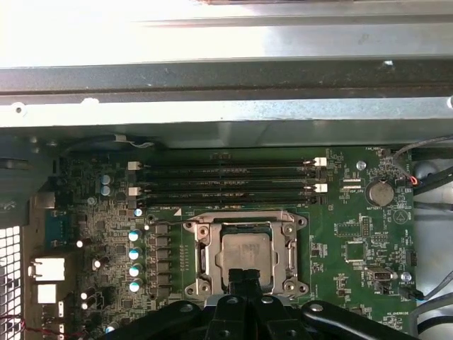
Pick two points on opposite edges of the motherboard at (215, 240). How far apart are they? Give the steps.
Actual span ≈ 30.3 cm
Edge pixels: (47, 242), (413, 238)
Apparent span = √((413 − 47)² + (242 − 238)²) = 366 px
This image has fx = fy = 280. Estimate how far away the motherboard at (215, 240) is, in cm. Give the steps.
Distance from the camera = focal length × actual span ÷ apparent span = 280 × 30.3 ÷ 366 = 23.2 cm
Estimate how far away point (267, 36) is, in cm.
26.3
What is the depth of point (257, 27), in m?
0.264
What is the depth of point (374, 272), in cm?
22.3
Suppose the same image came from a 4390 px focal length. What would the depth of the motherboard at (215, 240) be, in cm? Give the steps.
Distance from the camera = focal length × actual span ÷ apparent span = 4390 × 30.3 ÷ 366 = 363.4 cm
